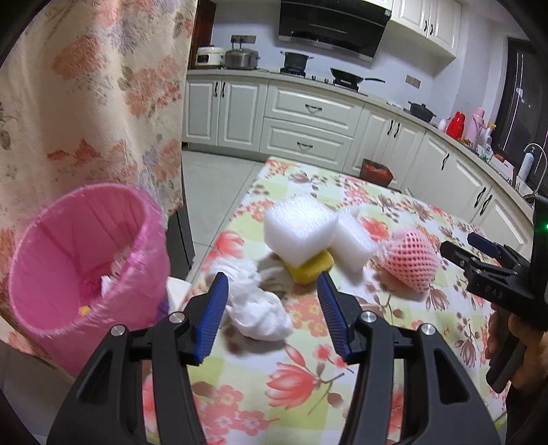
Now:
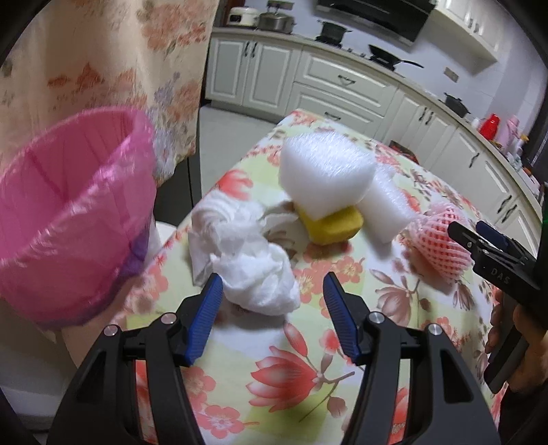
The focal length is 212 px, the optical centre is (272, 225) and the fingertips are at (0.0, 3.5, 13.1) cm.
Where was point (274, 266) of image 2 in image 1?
[271, 307]
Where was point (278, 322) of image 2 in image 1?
[280, 345]
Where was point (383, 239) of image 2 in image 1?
[354, 269]
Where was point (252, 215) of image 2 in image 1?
[250, 272]
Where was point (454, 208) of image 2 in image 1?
[413, 232]
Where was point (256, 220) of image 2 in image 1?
[253, 277]
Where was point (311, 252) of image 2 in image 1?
[297, 290]
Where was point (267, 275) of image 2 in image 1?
[267, 314]
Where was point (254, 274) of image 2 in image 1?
[259, 314]
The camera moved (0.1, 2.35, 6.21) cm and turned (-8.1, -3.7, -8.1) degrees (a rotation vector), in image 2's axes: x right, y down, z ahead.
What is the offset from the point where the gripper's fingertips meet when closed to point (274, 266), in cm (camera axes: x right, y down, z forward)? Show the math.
In image 1: (271, 307)
Lens distortion: small
Corrected for the turn = (271, 307) rotated by (8.1, 3.7, 8.1) degrees = (275, 274)
Shift in y = 274 - 266 = 8 px, too small to triangulate
Estimated depth ~ 13.5 cm
Right of the camera = (x - centre x) * depth / focal length = (274 - 272) * 13.5 / 212 = 0.1 cm
Down from the camera = (y - centre y) * depth / focal length = (266 - 225) * 13.5 / 212 = 2.6 cm
From the fingertips = (right, down, depth) - fingertips = (0.1, 2.6, 13.5) - (0.0, 3.5, 13.1) = (0.1, -0.9, 0.4) cm
Is that point where the fingertips would close? maybe
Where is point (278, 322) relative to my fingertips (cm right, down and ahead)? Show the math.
In image 1: (280, 345)
Lens distortion: too large to triangulate
Estimated depth ~ 15.0 cm
Right of the camera ~ 0.4 cm
Down from the camera ~ 7.4 cm
From the fingertips = (right, down, depth) - fingertips = (0.4, 7.4, 15.0) - (0.0, 3.5, 13.1) = (0.4, 3.9, 1.9) cm
Is that point where the fingertips would close? no
